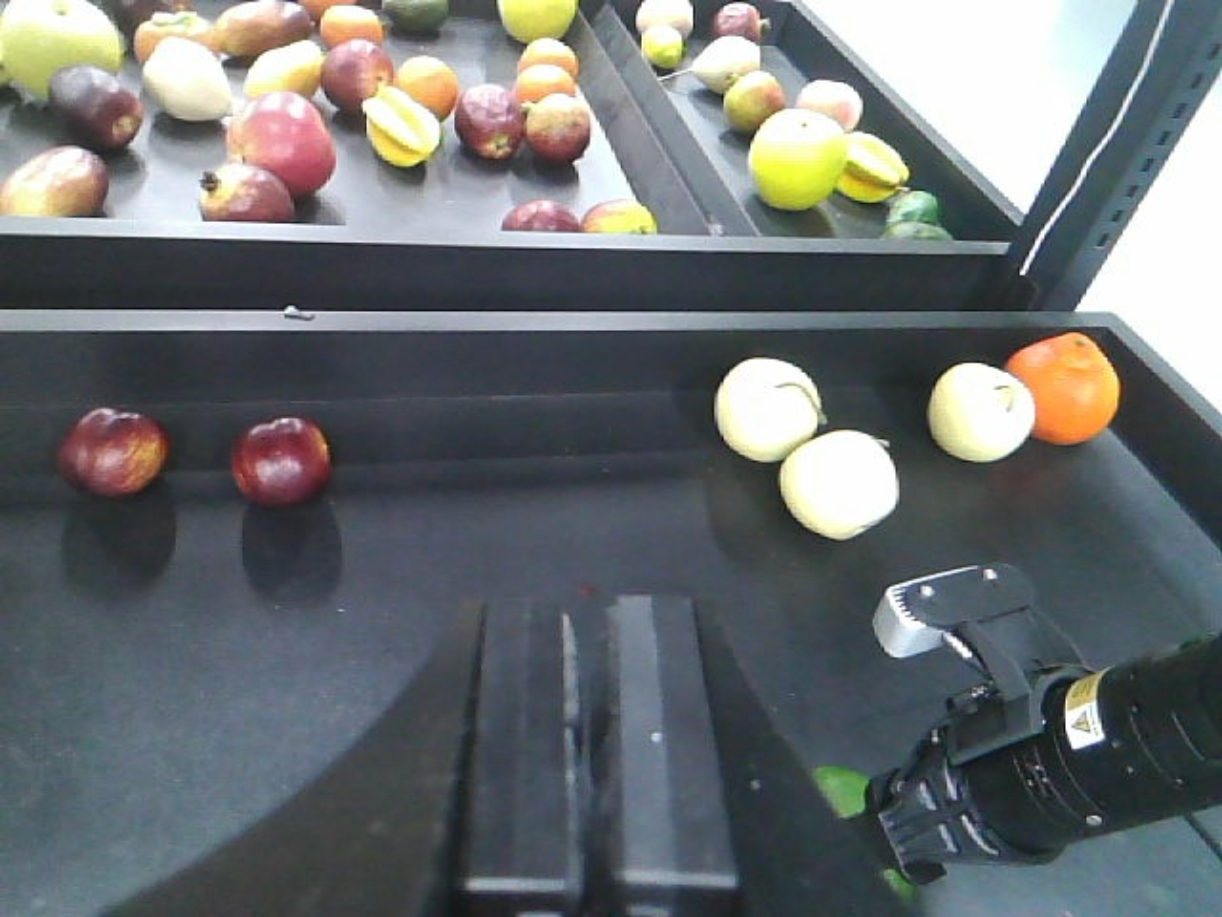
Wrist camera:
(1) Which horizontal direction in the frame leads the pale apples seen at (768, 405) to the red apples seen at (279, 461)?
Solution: left
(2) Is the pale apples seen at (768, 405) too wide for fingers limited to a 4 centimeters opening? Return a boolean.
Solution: true
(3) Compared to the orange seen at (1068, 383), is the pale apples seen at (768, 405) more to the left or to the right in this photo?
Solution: left
